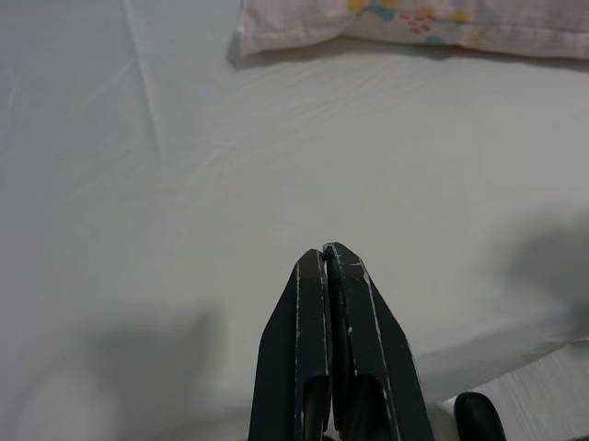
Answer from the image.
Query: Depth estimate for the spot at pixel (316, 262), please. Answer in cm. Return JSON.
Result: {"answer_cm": 9.4}
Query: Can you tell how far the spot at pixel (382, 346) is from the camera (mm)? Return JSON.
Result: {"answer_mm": 69}
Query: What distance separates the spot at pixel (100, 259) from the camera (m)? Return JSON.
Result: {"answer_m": 0.338}
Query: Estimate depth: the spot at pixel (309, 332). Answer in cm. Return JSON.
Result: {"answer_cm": 7.2}
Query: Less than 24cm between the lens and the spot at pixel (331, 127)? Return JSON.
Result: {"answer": false}
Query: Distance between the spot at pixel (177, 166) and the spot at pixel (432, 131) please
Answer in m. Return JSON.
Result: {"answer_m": 0.240}
